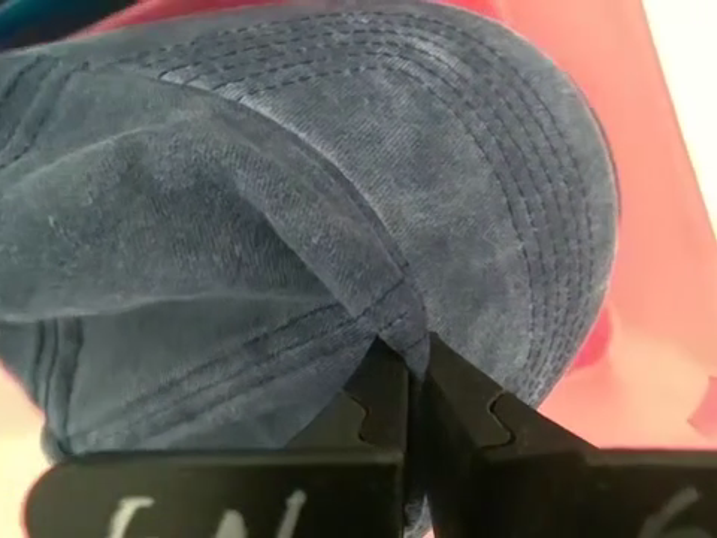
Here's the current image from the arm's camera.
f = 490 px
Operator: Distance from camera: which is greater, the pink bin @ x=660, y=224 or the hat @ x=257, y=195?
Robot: The pink bin.
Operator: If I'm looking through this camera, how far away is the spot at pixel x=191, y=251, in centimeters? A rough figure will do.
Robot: 10 cm.
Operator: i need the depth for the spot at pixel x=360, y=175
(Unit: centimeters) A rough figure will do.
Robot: 10 cm.
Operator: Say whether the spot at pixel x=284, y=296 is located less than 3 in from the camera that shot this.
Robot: Nope.
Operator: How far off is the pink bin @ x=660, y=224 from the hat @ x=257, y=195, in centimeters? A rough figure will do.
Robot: 20 cm.
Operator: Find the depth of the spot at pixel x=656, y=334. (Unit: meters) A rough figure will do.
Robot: 0.22 m.
